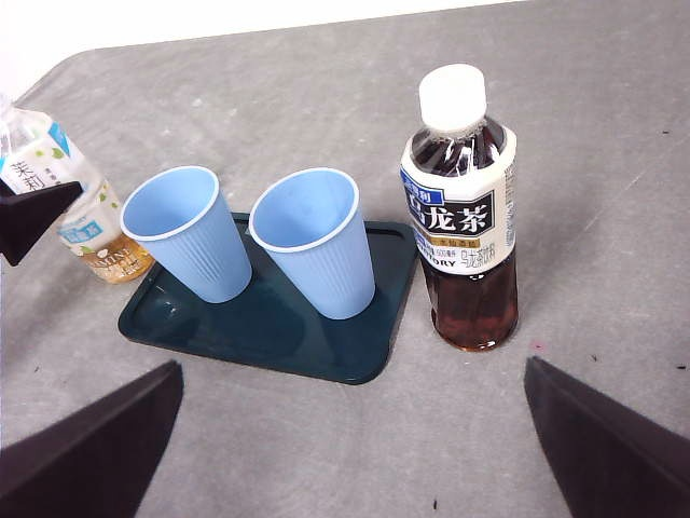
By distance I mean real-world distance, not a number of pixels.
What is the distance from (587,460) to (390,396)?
27.2cm

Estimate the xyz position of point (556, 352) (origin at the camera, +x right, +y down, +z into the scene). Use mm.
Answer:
(145, 68, 349)

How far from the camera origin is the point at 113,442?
0.305 ft

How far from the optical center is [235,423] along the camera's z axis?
37.5 centimetres

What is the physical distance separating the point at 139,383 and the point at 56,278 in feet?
1.677

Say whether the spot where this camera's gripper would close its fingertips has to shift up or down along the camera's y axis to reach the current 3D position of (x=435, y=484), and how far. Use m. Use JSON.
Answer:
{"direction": "down", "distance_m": 0.116}

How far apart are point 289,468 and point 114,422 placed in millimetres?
276

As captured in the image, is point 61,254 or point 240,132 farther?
point 240,132

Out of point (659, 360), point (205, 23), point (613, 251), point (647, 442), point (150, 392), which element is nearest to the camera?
point (647, 442)

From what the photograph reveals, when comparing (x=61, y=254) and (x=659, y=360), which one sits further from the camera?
(x=61, y=254)

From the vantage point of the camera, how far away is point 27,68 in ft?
3.288

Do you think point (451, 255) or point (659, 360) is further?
point (659, 360)

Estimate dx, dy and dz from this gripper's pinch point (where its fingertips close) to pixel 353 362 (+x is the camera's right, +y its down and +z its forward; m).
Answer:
(-0.001, 0.052, 0.256)

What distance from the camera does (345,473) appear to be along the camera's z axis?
33.2cm

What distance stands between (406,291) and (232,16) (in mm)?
626

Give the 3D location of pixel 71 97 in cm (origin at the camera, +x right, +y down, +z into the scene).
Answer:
(-47.3, -26.8, 81.9)

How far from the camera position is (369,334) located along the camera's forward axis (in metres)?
0.391

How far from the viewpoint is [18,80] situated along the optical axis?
3.392ft

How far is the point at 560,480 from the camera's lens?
0.346ft

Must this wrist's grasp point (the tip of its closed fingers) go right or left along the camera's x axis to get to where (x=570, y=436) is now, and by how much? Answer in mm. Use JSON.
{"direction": "right", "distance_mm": 43}

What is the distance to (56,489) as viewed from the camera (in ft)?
0.256

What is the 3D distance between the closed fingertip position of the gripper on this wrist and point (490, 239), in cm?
16.9

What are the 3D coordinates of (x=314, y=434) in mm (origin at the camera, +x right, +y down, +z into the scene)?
(-29, 129, 354)

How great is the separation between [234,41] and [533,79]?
49.7 centimetres

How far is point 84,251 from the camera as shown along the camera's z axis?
1.506ft

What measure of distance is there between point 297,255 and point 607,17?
1.702ft

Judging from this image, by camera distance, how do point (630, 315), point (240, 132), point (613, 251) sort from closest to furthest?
point (630, 315)
point (613, 251)
point (240, 132)
